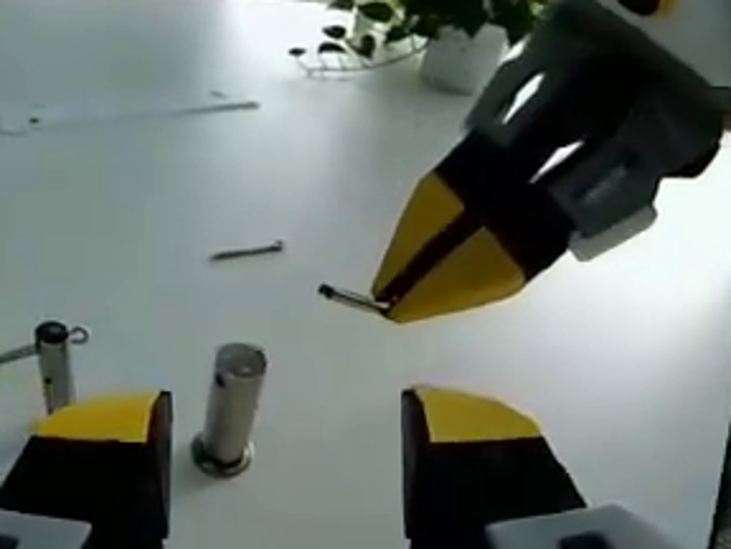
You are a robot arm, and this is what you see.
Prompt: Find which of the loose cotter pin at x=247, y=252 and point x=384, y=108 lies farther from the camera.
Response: Point x=384, y=108.

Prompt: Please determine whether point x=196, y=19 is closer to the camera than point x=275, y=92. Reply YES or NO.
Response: NO.

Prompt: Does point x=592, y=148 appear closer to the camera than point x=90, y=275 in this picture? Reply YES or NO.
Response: YES.

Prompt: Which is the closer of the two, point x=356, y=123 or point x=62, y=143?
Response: Point x=62, y=143.

